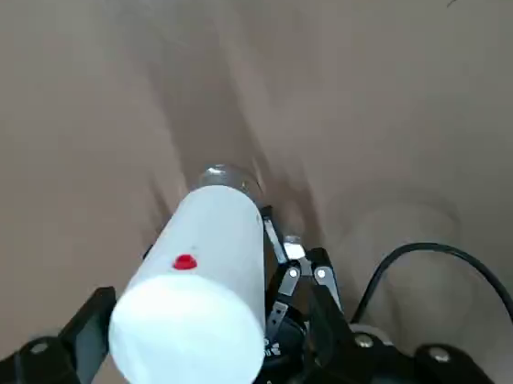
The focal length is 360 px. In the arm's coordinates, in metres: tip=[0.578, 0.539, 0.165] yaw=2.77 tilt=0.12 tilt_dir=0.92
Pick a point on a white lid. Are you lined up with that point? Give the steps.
White lid: at (206, 283)
Spot straight below the gripper: (215, 289)
Gap right in the image: about 0.000 m
Gap up in the image: about 0.022 m
Image right, in the arm's axes = (cos(yaw), sin(yaw)) = (cos(2.77), sin(2.77)) = (-0.932, 0.363)
Image up, in the arm's axes = (-sin(yaw), cos(yaw)) = (-0.363, -0.932)
Move = gap right * image right + gap up * image up = 0.000 * (-0.932, 0.363) + 0.022 * (-0.363, -0.932) = (-0.008, -0.021) m
New position = tip + move = (0.578, 0.539) + (-0.008, -0.021) = (0.570, 0.518) m
Length of the move = sqrt((-0.008)^2 + (-0.021)^2) = 0.022 m
Lined up (within 0.02 m)? 0.022 >= 0.02, so no
